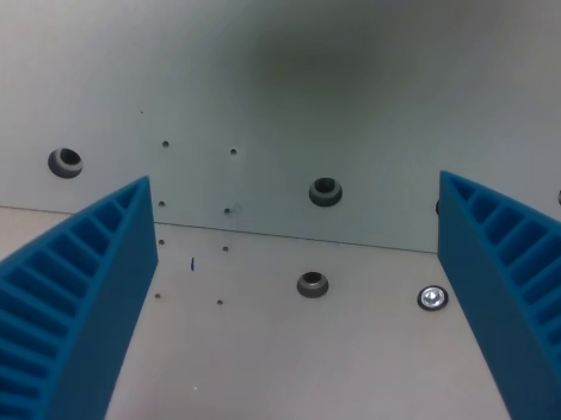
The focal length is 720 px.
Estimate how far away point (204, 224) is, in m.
0.316
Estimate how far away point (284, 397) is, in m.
0.355
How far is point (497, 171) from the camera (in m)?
0.306
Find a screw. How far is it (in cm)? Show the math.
Location: (432, 297)
Edges: (418, 298), (448, 298)
Size in pixels = 448 - 418 = 30 px
True size: about 1.4 cm
Distance = focal length * true size / size in pixels = 720 * 1.4 / 30 = 33.6 cm
